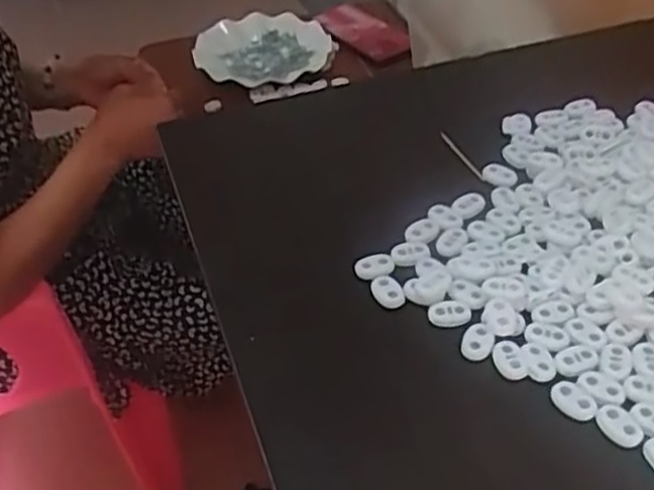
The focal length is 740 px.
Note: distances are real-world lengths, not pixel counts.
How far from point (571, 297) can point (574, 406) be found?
0.222 feet

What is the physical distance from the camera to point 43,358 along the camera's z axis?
85.5 cm

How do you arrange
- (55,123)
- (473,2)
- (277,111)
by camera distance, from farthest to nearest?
(55,123) → (473,2) → (277,111)

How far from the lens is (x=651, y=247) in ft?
1.375

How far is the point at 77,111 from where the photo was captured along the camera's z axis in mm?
1006

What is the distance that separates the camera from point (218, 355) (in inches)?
38.07

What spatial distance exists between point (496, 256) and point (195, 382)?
0.661 meters

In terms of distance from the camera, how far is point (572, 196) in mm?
458

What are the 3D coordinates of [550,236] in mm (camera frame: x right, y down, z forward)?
(129, -4, 435)

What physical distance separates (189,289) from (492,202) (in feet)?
1.747

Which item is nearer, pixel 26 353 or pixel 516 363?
pixel 516 363

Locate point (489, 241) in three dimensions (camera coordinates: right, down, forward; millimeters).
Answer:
(95, -2, 436)

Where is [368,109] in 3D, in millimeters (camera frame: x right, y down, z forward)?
(32, -104, 582)

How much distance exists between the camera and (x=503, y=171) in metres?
0.483

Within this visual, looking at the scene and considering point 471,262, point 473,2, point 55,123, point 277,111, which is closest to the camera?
point 471,262

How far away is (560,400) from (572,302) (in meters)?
0.063

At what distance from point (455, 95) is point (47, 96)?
59.3cm

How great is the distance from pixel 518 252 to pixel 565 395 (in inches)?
3.83

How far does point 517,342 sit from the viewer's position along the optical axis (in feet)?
1.248

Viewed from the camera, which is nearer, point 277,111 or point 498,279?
point 498,279

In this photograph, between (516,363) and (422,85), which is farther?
(422,85)

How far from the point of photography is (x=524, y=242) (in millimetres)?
434

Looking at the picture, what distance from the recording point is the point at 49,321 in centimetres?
79.0
